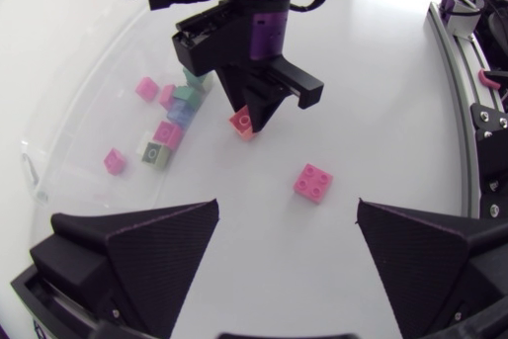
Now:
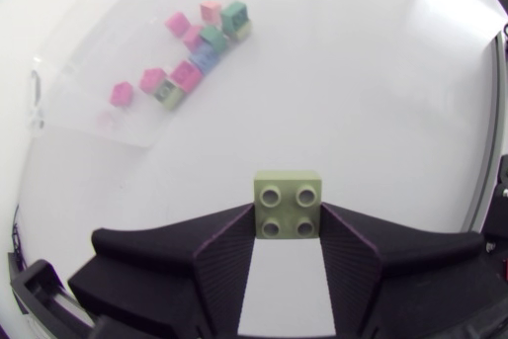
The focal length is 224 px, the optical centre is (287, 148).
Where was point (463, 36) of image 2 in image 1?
[404, 22]
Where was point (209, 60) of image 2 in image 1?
[184, 115]
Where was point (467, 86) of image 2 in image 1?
[422, 65]
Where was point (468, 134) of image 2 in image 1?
[437, 107]
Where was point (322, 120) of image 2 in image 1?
[301, 140]
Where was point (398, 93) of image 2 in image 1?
[361, 94]
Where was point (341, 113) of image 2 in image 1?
[315, 128]
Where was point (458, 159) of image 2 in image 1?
[435, 132]
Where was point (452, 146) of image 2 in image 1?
[425, 123]
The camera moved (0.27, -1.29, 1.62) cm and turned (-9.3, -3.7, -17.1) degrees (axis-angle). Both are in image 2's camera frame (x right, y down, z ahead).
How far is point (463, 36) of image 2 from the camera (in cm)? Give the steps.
Match in image 1: (404, 22)
Lens distortion: too large to triangulate
Depth by eye ≈ 26.6 cm
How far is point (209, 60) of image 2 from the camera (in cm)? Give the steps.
Match in image 1: (184, 115)
Lens distortion: too large to triangulate
Depth by eye ≈ 26.4 cm
